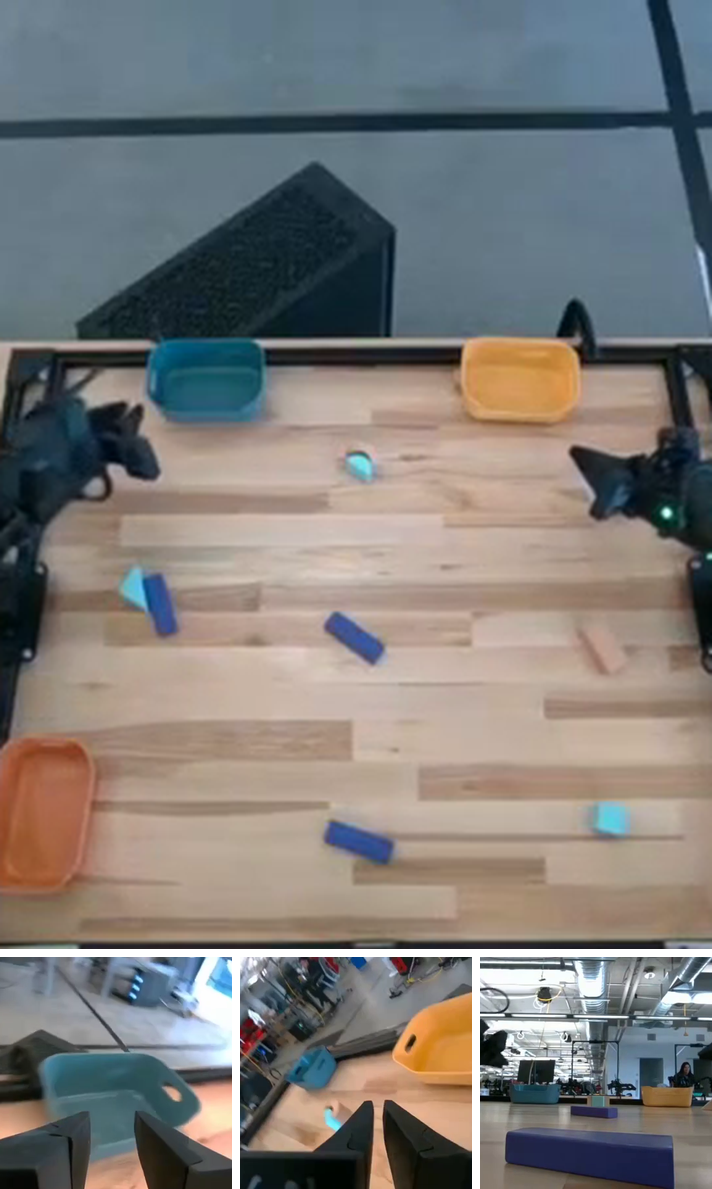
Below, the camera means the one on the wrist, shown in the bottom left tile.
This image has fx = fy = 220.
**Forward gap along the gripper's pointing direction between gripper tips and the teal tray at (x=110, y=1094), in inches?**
6.8

